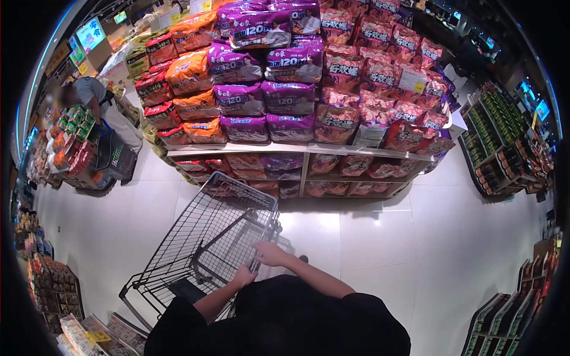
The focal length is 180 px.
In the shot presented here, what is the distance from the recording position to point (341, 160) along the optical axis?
1079mm

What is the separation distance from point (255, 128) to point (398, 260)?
158.7 centimetres

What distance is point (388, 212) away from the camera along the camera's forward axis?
153.6cm

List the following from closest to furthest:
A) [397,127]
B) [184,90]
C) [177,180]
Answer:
1. [184,90]
2. [397,127]
3. [177,180]

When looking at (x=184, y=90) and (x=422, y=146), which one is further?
(x=422, y=146)

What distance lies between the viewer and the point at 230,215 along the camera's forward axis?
42.43 inches

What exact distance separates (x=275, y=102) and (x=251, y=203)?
2.030ft

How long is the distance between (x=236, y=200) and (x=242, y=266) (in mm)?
523

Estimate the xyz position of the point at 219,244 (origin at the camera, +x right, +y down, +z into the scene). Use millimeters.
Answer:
(-428, 362, 1022)

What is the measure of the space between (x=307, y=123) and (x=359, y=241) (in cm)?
114.3

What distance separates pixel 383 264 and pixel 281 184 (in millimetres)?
1128

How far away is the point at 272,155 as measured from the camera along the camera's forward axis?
3.085 feet

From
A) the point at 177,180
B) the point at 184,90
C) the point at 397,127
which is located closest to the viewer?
the point at 184,90

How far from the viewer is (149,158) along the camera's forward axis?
1763 mm

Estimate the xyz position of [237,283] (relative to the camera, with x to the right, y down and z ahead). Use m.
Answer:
(-0.183, 0.347, 0.559)

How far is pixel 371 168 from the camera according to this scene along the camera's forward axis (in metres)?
1.047

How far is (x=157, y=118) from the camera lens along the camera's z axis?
0.674 metres

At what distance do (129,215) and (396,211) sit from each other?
254.1 centimetres

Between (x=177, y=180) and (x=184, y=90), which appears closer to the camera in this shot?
(x=184, y=90)

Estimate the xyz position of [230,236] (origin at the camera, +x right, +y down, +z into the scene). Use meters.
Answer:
(-0.357, 0.312, 1.038)

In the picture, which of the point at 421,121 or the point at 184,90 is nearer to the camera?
the point at 184,90

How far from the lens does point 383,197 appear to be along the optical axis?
152.5cm

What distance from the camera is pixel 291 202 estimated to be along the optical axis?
166.5cm
